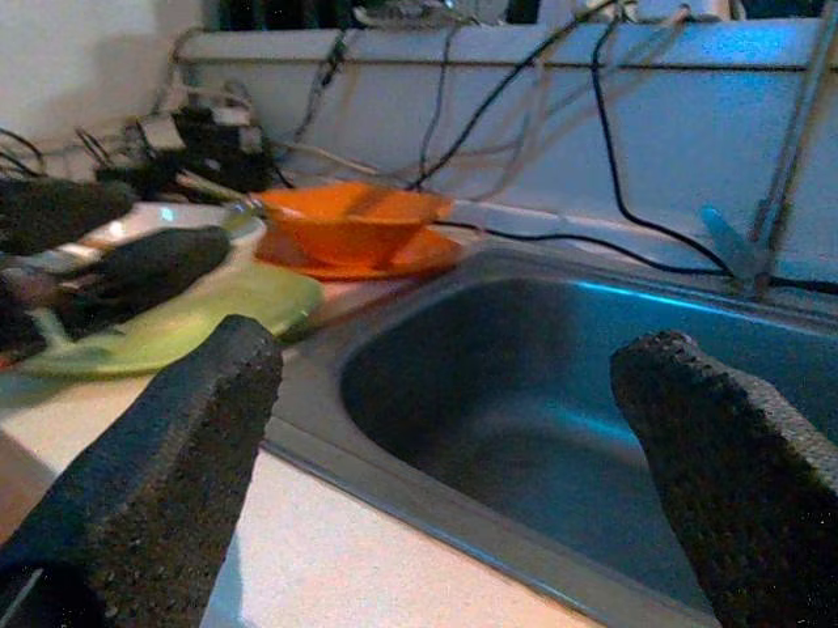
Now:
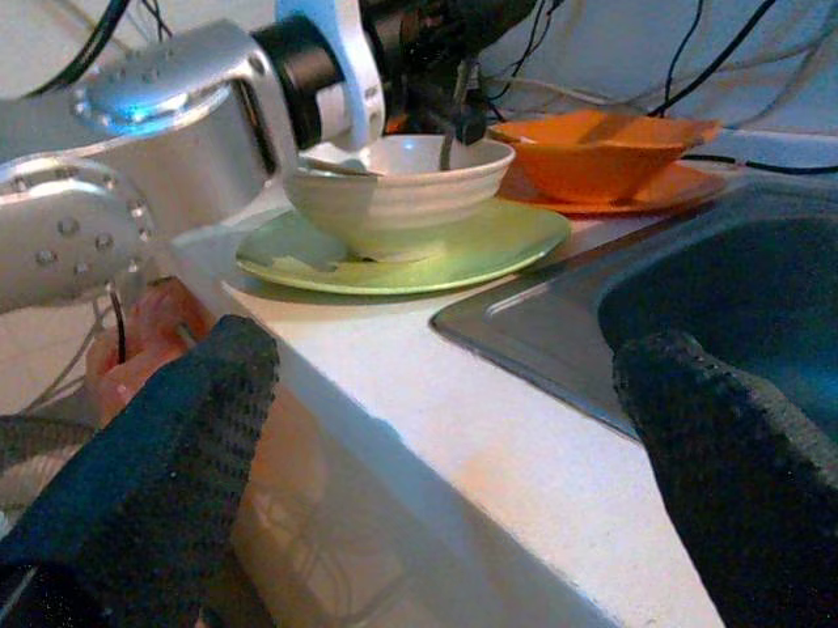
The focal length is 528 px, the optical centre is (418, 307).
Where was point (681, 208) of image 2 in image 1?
[429, 271]
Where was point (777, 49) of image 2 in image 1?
[497, 142]
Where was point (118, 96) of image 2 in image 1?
out of view
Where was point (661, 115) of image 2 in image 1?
[418, 187]
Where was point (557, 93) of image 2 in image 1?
[333, 161]
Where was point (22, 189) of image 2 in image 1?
out of view
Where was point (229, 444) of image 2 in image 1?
on the gripper
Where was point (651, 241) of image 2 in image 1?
[399, 302]
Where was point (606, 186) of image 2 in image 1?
[366, 252]
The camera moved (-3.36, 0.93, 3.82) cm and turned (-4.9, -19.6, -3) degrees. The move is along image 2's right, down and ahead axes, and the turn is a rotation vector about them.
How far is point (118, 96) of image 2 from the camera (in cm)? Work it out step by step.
Match in image 1: out of view, so can't triangulate
Depth by eye: about 16.8 cm
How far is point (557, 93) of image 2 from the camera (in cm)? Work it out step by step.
Match in image 1: (333, 161)
Lens distortion: small
Without the rotation = (333, 161) rotated by (4.9, 19.6, 3) degrees = (525, 110)
Shift in x = 525 - 557 = -32 px
Pixels from centre = 525 - 418 = 107 px
Depth = (focal length * move right - pixels from centre * move ahead) / shift = (528 * (-3.36) - 107 * 3.82) / (-32) = (-1774.08 - 408.74) / (-32) = -2182.82 / (-32) = 68.2 cm
